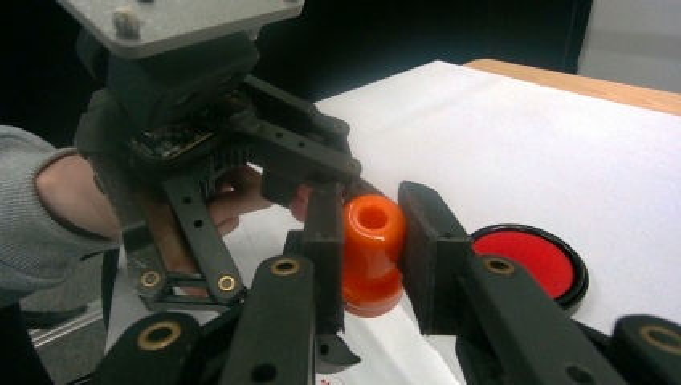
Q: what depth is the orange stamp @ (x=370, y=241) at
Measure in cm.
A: Looks like 8 centimeters.
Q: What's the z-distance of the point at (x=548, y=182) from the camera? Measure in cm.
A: It's roughly 28 centimeters from the lens.
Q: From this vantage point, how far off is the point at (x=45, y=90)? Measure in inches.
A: 22 inches or so.
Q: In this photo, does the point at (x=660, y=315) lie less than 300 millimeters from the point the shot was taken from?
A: Yes.
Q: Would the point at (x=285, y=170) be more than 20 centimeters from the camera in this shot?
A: No.
